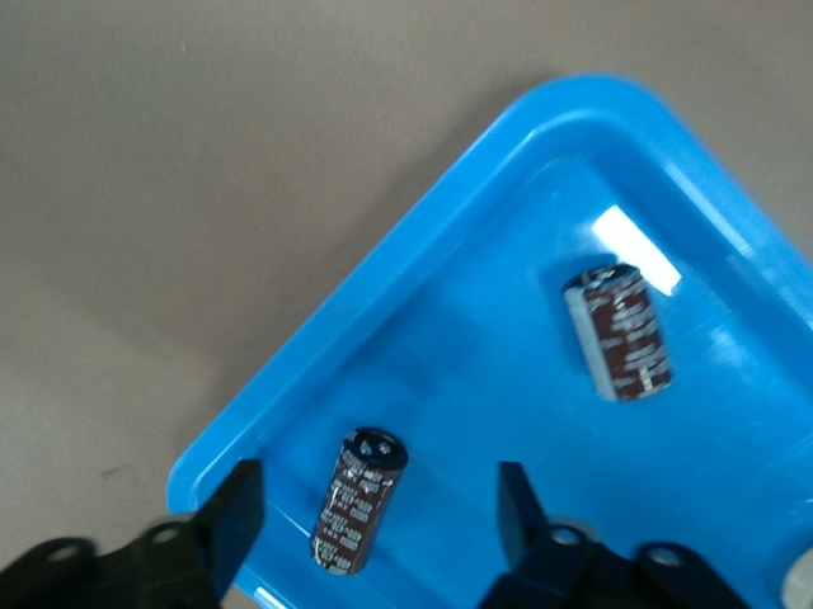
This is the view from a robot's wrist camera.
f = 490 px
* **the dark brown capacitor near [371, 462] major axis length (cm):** 7
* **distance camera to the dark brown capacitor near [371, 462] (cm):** 21
